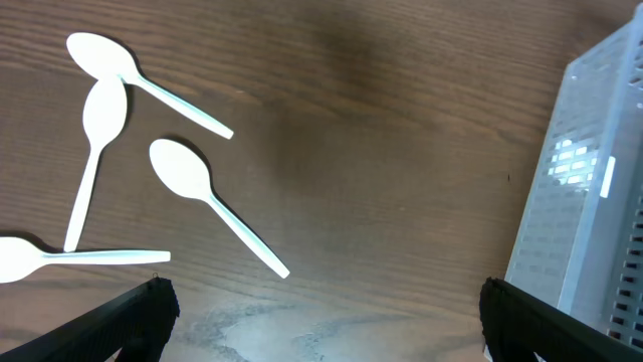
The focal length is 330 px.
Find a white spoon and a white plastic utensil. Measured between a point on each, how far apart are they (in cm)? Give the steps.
White spoon: at (179, 166), depth ≈ 29.9 cm
White plastic utensil: at (23, 257), depth ≈ 27.8 cm
Offset across the image ≈ 14.9 cm
Depth offset = 29.9 − 27.8 = 2.1 cm
Distance = √(offset across the image² + depth offset²) = √(14.9² + 2.1²) = 15.0 cm
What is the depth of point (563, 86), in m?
0.340
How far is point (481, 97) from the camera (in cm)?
33.8
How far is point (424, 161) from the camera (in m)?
0.324
